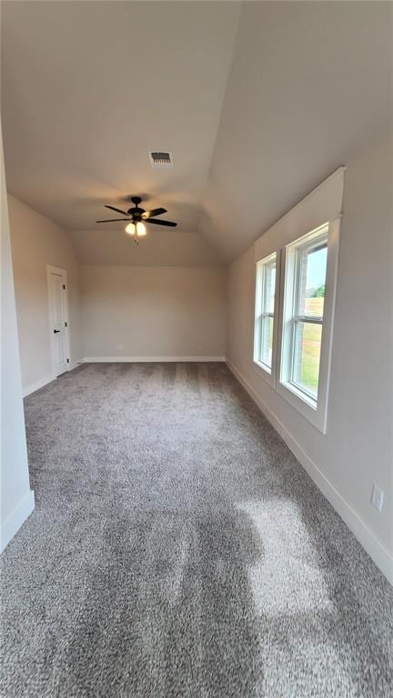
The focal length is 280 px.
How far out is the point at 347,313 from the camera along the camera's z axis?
1719 millimetres

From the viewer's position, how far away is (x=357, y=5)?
1101 millimetres

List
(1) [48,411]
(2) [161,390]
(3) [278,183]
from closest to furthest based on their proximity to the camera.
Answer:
(3) [278,183] < (1) [48,411] < (2) [161,390]

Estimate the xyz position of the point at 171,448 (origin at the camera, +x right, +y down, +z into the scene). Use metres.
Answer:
(-0.24, 0.95, 2.64)

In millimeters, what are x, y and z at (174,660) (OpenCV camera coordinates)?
(-83, 1166, 1040)

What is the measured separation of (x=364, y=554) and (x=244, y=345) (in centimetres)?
350

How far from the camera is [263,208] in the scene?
2953mm

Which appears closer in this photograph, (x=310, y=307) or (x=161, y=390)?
(x=310, y=307)

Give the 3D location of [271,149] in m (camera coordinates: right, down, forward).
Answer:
(0.58, -1.53, 2.13)

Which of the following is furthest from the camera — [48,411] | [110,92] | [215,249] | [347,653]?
[215,249]

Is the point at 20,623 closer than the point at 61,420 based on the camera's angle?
Yes

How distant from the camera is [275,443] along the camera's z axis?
8.78 ft

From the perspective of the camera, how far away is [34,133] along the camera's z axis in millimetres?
2459

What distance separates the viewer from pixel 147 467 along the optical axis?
7.61ft

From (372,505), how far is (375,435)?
38 cm

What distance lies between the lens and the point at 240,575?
1.37 meters

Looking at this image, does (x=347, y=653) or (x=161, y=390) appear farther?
(x=161, y=390)

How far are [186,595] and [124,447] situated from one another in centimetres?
154

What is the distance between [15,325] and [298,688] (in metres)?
2.04

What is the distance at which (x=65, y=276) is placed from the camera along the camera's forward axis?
5.50 meters

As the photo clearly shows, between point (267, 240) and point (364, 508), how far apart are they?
2812mm

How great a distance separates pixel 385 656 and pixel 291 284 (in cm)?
250

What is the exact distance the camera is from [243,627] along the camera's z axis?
45.0 inches
